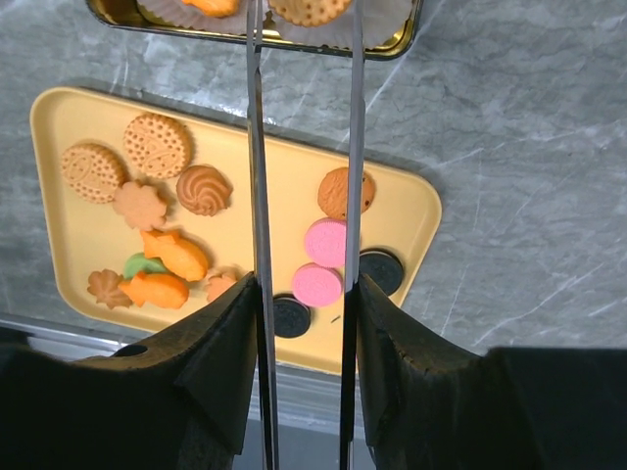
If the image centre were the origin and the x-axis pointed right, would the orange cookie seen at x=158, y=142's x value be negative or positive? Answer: negative
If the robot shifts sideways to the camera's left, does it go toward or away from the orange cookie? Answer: toward
